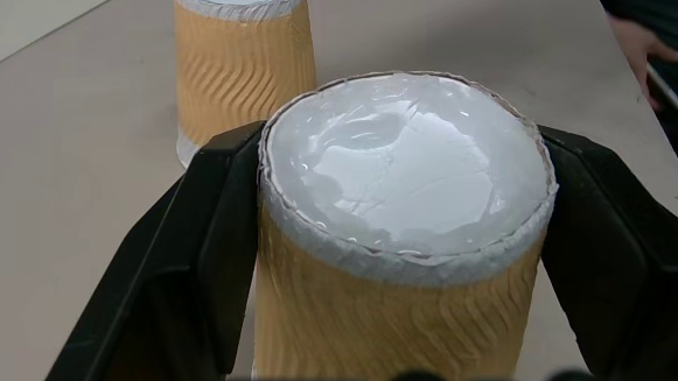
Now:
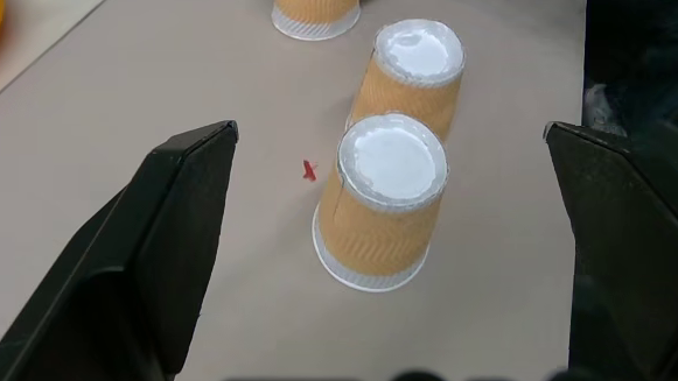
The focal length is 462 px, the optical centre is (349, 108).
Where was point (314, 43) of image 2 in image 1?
hidden
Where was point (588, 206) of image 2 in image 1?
on the gripper
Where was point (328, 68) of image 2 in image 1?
hidden
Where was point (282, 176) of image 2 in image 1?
out of view
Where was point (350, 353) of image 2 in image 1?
out of view
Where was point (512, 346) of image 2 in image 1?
out of view
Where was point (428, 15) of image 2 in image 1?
hidden
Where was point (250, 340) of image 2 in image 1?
out of view
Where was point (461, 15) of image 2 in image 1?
hidden
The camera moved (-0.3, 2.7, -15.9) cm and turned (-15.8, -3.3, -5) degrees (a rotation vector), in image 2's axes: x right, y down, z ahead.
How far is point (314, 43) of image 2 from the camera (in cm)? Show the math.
In image 1: hidden, so can't triangulate
Depth by eye: about 36.3 cm
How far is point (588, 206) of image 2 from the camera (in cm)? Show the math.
In image 1: it moves with the camera, so can't triangulate
Depth by eye: about 8.6 cm
